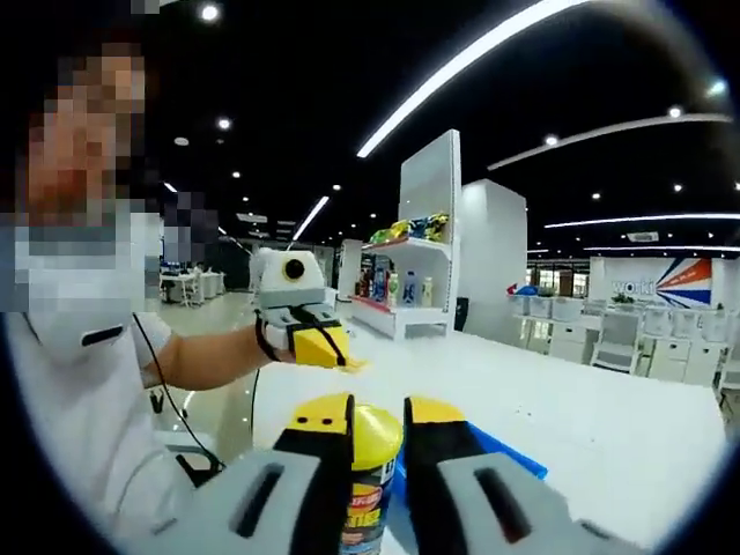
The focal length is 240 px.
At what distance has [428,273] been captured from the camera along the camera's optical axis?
1.484 metres

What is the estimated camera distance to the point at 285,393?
543 millimetres

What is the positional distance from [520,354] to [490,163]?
2865 mm

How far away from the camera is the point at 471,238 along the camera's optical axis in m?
3.052

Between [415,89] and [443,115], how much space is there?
0.890 m

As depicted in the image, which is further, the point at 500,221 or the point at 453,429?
the point at 500,221

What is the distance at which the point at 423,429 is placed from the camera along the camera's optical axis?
73 millimetres

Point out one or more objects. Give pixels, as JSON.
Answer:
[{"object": "white table", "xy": [601, 428]}]

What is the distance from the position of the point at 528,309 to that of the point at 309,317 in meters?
2.770

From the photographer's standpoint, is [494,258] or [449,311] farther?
[494,258]

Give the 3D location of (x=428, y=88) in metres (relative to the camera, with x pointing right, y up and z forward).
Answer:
(0.357, 1.483, 1.450)

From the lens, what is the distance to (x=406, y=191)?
189.4 cm

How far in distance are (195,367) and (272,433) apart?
0.198 meters

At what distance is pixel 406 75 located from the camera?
165.2 cm

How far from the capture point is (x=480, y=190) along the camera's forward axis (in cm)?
296.9

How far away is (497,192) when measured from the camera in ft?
9.916

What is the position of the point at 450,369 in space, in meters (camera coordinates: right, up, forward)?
(0.247, -0.330, 0.821)

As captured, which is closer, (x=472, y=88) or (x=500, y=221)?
(x=472, y=88)
